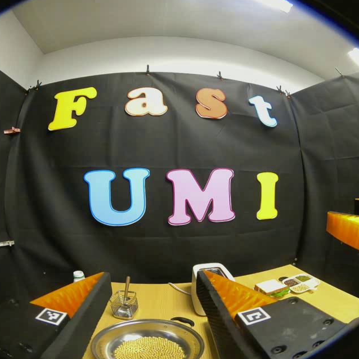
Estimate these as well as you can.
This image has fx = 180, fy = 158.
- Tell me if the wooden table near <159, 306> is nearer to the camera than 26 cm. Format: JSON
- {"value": false}
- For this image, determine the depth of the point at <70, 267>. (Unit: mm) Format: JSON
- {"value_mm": 747}
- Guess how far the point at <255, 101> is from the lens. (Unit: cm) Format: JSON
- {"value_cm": 106.6}
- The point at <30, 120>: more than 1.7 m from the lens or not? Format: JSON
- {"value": false}
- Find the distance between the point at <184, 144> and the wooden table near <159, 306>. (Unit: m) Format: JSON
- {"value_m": 0.880}
